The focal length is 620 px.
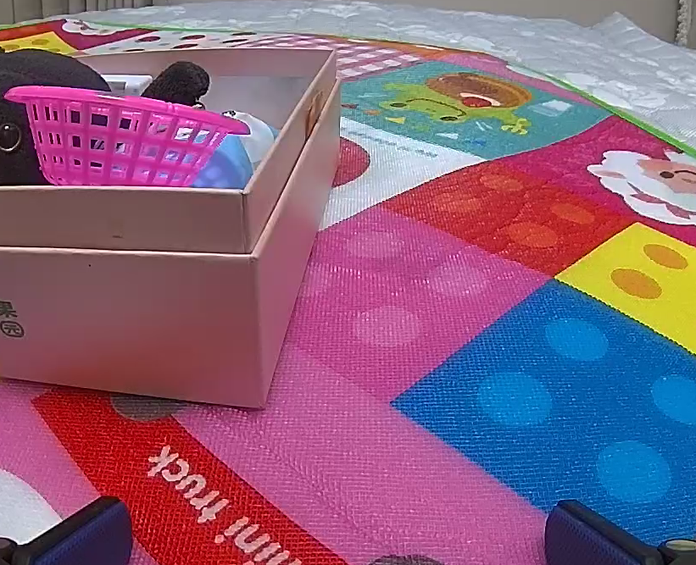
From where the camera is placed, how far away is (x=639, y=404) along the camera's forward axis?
18.3 centimetres

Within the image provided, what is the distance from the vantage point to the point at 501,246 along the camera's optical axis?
0.27 metres

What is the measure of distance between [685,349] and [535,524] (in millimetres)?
109

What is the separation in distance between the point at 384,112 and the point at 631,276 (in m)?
0.24

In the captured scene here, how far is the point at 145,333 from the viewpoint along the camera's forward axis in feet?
0.55

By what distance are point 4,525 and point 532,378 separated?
0.526ft

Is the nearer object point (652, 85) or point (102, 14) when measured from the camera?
point (652, 85)

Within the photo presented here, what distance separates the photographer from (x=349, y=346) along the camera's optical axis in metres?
0.20

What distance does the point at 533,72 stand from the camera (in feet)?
1.92

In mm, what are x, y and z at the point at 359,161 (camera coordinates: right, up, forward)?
(6, 68, 352)

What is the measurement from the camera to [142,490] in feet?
0.49

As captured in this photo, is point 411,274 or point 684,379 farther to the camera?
point 411,274

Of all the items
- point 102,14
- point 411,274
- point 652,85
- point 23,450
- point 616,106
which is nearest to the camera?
point 23,450

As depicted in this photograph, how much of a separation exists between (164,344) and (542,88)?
1.523ft

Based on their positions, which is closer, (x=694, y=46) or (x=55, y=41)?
(x=55, y=41)

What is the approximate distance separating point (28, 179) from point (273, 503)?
0.495 ft

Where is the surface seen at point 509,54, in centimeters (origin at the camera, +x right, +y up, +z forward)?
(20.0, 28.8, 73.9)

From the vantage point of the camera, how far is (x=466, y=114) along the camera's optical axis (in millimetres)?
451

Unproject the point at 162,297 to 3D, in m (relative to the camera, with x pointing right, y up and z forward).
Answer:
(-0.049, -0.003, 0.162)

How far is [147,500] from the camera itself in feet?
0.49

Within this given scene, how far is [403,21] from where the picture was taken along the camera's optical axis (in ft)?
3.04

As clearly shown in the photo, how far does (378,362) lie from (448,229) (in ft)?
0.34

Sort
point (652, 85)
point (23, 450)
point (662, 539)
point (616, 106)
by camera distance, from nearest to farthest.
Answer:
point (662, 539) → point (23, 450) → point (616, 106) → point (652, 85)
